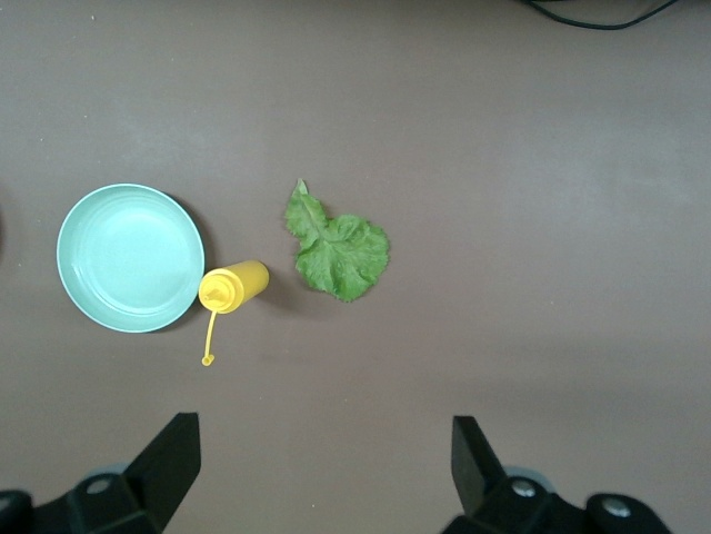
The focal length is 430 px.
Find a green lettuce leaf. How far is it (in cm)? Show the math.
Pixel: (341, 258)
Endpoints: (287, 222), (378, 276)
Size in the image = sqrt((378 - 287)^2 + (276 - 222)^2) = 106 px
Real size: about 14.1 cm
Distance = focal length * real size / size in the image = 430 * 14.1 / 106 = 57.2 cm
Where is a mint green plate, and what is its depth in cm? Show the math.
Pixel: (129, 245)
Endpoints: (130, 184), (130, 332)
Size in the image = 332 - 184 = 148 px
Real size: about 19.7 cm
Distance = focal length * real size / size in the image = 430 * 19.7 / 148 = 57.2 cm
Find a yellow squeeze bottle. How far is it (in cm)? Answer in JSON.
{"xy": [230, 286], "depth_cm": 44.0}
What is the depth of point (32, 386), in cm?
61.6
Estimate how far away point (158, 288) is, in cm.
58.7
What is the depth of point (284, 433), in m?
0.614
